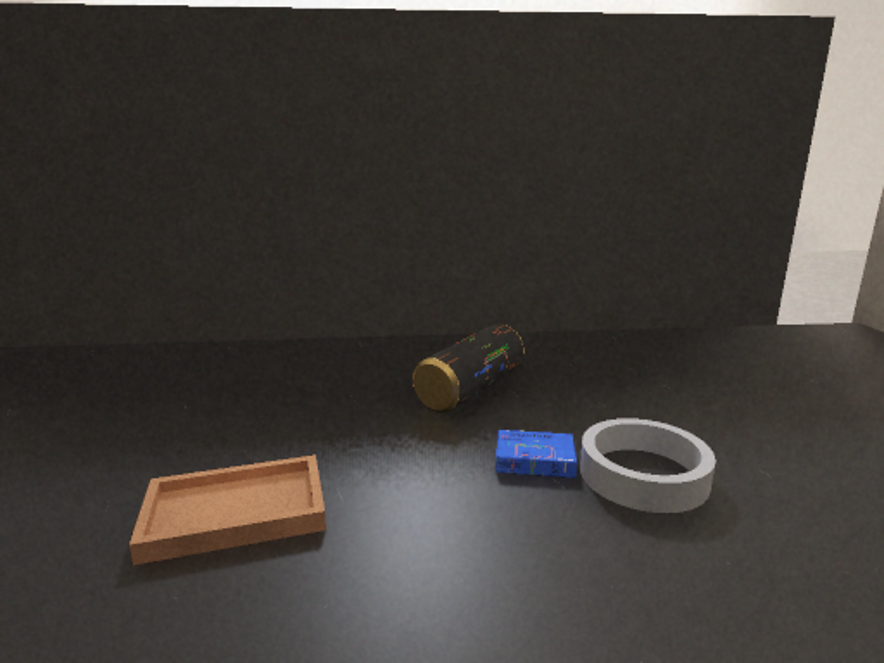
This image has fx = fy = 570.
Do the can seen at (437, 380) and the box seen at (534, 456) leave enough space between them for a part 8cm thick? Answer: no
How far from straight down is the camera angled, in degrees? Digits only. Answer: 72
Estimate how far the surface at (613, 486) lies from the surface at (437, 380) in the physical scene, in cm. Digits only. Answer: 18
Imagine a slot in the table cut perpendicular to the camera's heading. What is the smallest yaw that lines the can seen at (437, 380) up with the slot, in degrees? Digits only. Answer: 55
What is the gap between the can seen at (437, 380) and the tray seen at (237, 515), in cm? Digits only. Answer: 13
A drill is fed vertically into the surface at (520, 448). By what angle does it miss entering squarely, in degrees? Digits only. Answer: 0
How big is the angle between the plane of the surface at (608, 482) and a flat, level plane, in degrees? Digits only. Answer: 90
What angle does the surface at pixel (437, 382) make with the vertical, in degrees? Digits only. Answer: 0
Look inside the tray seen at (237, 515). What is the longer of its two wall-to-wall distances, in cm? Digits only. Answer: 10
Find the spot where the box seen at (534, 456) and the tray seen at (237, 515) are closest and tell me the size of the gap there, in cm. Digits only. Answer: 13
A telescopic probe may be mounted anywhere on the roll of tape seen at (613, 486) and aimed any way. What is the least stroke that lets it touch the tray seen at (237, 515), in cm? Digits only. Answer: 19
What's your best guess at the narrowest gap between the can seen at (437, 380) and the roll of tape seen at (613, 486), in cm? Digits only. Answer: 12
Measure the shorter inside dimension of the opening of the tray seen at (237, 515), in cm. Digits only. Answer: 6
